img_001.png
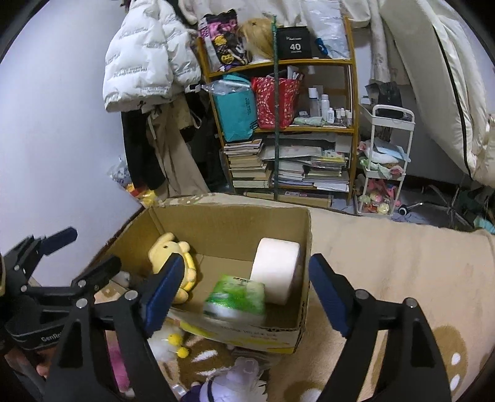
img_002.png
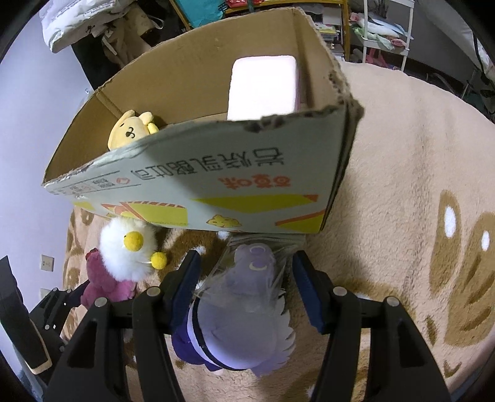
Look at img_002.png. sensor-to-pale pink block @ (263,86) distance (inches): 4.7
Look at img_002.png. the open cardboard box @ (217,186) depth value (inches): 2.8
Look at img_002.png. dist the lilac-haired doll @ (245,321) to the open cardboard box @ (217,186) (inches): 3.0
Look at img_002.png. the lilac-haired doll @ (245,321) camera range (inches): 3.7
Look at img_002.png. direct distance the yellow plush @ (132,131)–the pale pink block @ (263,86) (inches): 5.9
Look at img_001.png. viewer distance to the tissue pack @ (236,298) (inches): 6.4
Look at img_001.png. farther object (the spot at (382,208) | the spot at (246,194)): spot at (246,194)
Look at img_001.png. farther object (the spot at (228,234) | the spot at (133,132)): spot at (133,132)
